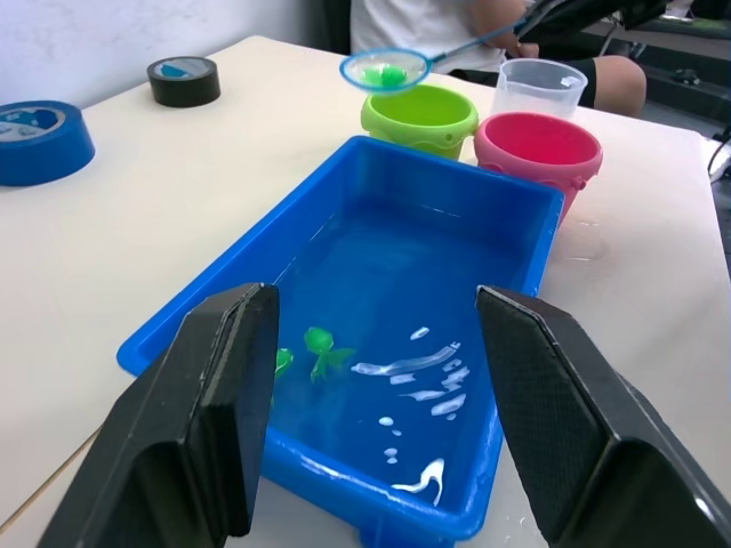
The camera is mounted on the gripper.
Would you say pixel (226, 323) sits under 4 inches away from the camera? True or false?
true
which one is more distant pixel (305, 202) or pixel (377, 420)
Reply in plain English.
In this photo, of pixel (305, 202) and pixel (377, 420), the more distant one is pixel (305, 202).
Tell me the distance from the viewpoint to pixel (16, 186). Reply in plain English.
Seen from the camera, pixel (16, 186) lies at a depth of 18.2 inches.
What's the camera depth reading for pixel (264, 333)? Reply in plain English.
From the lens, pixel (264, 333) is about 3.2 inches away.
